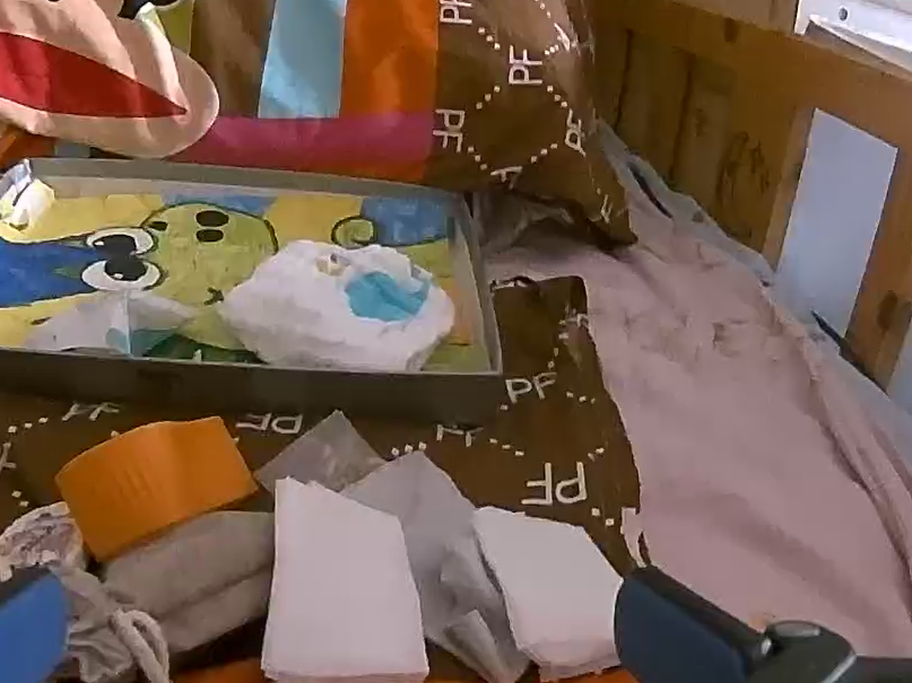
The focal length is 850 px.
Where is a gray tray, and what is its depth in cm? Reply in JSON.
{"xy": [193, 383], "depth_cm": 45.1}
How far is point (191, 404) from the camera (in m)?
0.457
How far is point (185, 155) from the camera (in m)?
0.648
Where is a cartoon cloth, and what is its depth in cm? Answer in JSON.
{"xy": [171, 251], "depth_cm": 60.6}
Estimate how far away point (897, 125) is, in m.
0.504
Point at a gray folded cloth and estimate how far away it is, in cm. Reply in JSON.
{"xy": [199, 572], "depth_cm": 31.0}
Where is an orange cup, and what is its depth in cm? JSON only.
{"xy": [154, 482], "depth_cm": 32.3}
